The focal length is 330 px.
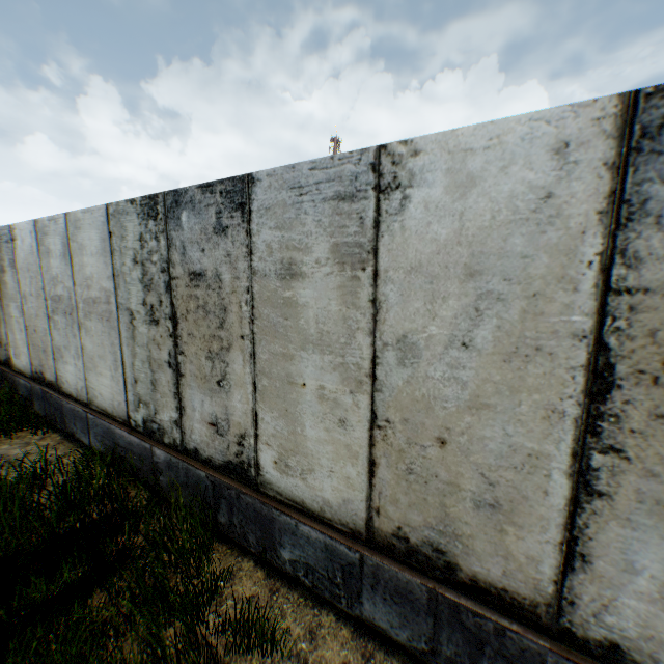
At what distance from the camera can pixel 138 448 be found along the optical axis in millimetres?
4469

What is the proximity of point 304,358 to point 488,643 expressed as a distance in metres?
2.28

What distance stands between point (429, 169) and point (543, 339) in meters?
1.18

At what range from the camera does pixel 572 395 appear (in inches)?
69.7

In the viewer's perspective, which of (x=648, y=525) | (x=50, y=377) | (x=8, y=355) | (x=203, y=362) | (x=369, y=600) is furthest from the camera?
(x=8, y=355)

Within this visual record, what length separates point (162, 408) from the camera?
4062mm

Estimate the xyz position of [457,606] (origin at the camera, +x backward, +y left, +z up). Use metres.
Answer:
(-2.26, -0.85, -1.87)

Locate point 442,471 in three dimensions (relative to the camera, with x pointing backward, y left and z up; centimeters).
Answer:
(-222, -74, -94)

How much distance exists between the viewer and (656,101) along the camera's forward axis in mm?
1454

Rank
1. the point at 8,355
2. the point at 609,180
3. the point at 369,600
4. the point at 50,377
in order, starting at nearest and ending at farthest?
the point at 609,180 → the point at 369,600 → the point at 50,377 → the point at 8,355

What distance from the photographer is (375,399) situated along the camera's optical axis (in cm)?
243

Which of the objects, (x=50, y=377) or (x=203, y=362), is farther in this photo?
(x=50, y=377)

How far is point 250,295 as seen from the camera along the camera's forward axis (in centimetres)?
297

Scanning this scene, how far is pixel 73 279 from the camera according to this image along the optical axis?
16.2 ft

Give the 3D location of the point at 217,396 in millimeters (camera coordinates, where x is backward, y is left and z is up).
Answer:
(-3439, 1188, -672)

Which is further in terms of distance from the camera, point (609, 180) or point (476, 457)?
point (476, 457)

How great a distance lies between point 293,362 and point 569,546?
2136 mm

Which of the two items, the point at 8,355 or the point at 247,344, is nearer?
the point at 247,344

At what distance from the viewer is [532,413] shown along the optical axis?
1.88 metres

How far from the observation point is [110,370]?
468 centimetres

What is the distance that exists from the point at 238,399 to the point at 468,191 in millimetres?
2634

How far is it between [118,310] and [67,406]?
2.67 meters

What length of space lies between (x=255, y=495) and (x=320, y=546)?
80 centimetres
